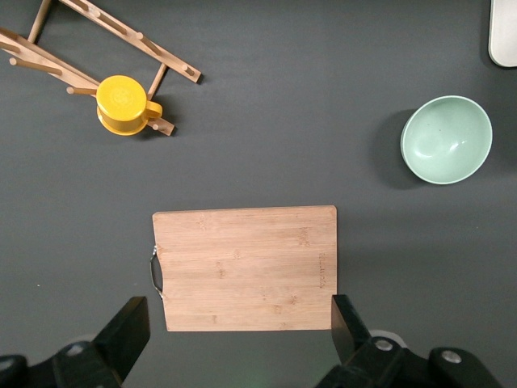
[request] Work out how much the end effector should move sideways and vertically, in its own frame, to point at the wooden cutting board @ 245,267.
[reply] Left by 18 millimetres / down by 104 millimetres.
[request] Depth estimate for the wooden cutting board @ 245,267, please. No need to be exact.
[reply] About 579 millimetres.
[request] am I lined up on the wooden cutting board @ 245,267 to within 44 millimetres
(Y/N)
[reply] N.
